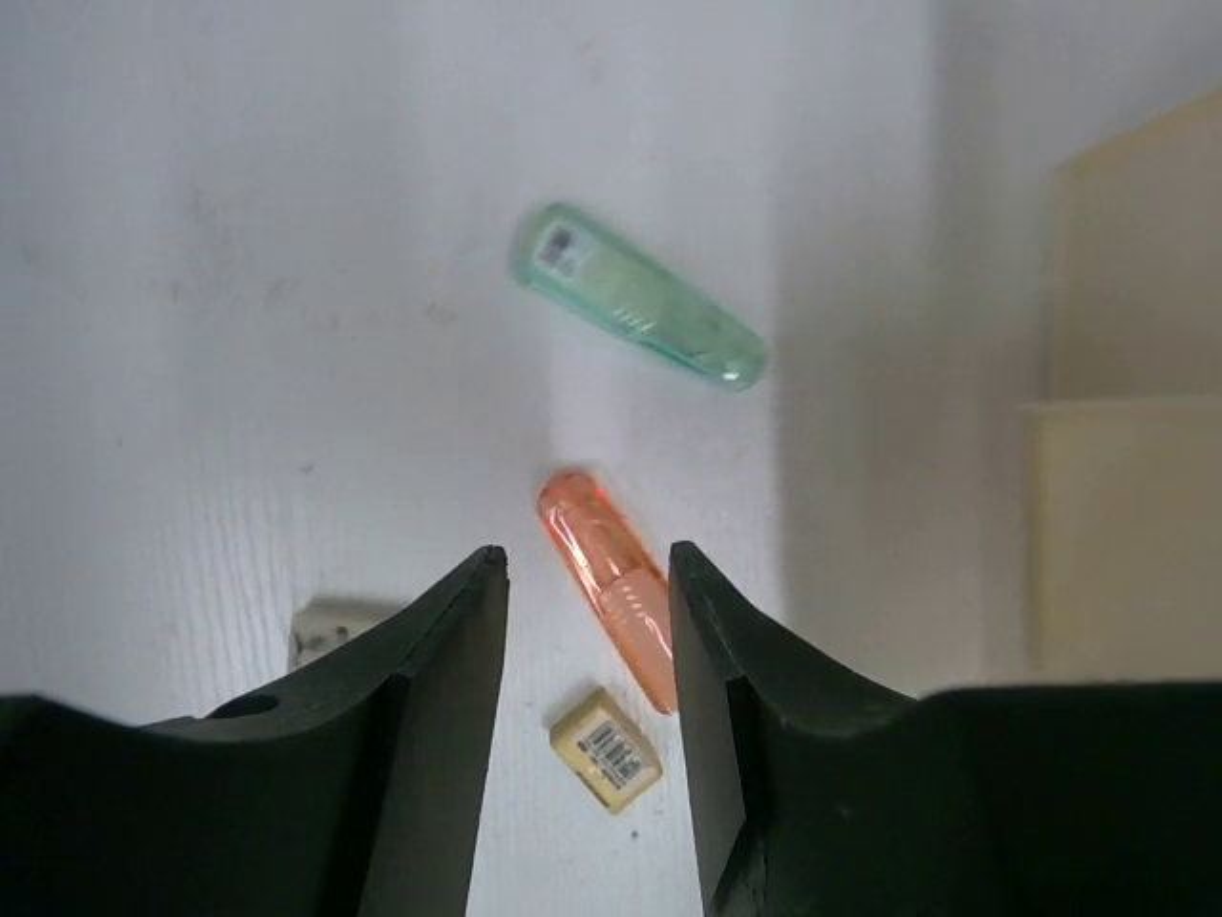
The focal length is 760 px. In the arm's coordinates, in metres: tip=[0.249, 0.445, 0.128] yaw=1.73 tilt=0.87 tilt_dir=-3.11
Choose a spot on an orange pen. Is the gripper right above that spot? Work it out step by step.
Orange pen: pixel (611, 616)
Going straight down, the gripper lands at: (557, 520)
Error right in the image ≈ 0.017 m
Error up in the image ≈ -0.031 m
Image right, in the arm's axes = (cos(yaw), sin(yaw)) = (cos(1.73), sin(1.73)) = (-0.159, 0.987)
Image up, in the arm's axes = (-sin(yaw), cos(yaw)) = (-0.987, -0.159)
Move = error right × image right + error up × image up = 0.017 × (-0.159, 0.987) + (-0.031) × (-0.987, -0.159) = (0.028, 0.022) m
Goal = tip + move = (0.249, 0.445) + (0.028, 0.022) = (0.277, 0.467) m
Length of the move = √(0.028² + 0.022²) = 0.036 m
Lined up (within 0.02 m)? 0.036 ≥ 0.02, so no
